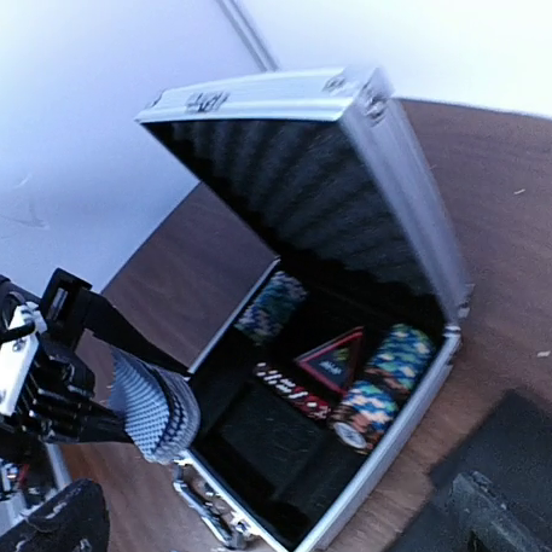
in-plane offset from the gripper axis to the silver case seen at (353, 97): right 2.9 centimetres, up 9.7 centimetres
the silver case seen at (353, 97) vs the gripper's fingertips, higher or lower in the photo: higher
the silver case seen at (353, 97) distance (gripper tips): 14.0 centimetres
